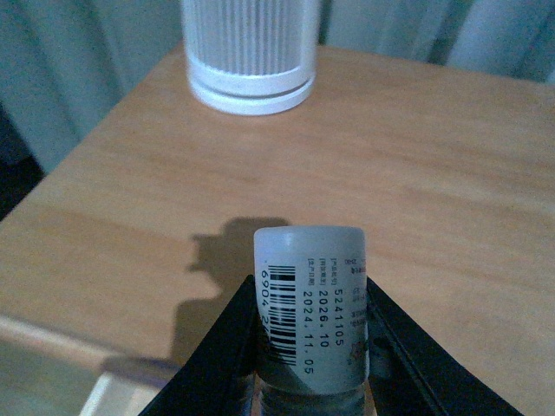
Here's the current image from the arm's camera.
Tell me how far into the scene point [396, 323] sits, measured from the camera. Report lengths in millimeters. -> It's roughly 77 millimeters from the lens.
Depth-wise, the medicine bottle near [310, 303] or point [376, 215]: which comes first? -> The medicine bottle near [310, 303] is the nearer one.
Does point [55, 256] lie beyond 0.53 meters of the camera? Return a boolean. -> False
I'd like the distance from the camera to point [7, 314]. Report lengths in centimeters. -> Maybe 19.0 centimeters.
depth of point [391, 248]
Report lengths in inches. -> Looks like 9.2 inches.
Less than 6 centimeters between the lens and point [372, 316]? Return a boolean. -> False
